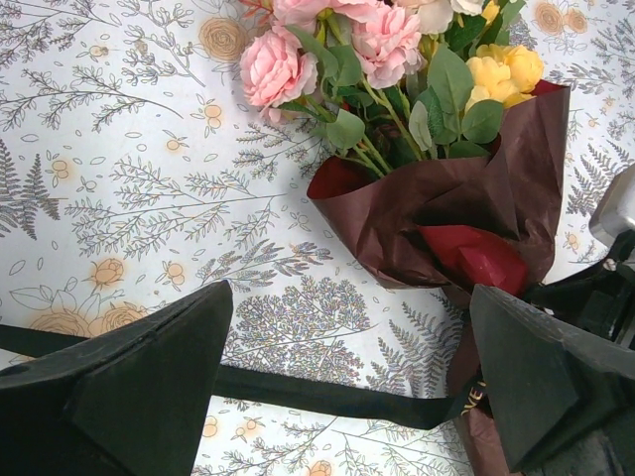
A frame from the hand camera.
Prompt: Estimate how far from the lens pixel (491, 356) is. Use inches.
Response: around 4.9 inches

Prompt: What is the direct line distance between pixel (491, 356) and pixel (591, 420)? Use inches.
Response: around 2.1 inches

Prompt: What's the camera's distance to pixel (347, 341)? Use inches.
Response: around 13.8 inches

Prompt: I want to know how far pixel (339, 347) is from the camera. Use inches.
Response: around 13.7 inches

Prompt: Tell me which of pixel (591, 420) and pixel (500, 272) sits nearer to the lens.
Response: pixel (591, 420)

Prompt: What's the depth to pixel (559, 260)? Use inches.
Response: around 16.2 inches

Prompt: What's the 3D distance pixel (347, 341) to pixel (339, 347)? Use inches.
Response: around 0.3 inches

